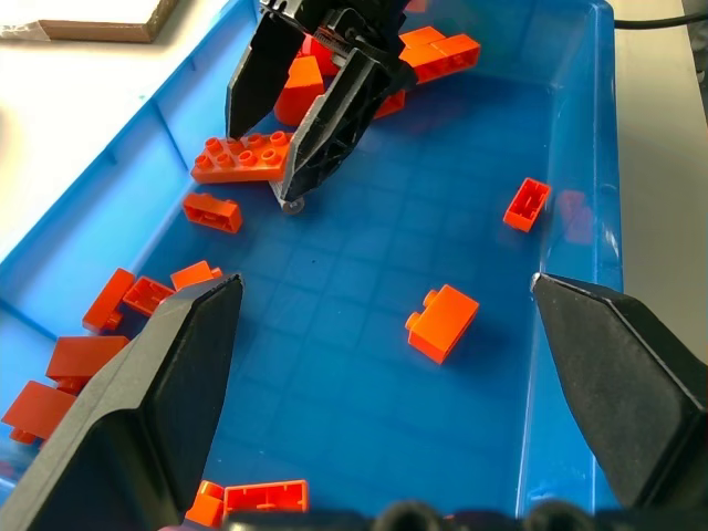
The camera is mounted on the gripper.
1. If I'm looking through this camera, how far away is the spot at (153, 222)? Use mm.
That's 242 mm.
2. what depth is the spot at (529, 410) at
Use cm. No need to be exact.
The camera is 19 cm from the spot at (529, 410).
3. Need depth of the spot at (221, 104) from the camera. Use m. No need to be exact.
The spot at (221, 104) sits about 0.28 m away.
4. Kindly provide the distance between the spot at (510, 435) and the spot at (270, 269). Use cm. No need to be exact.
Somewhere around 14 cm.
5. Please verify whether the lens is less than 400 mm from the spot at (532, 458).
Yes.
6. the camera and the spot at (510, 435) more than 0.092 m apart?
Yes.
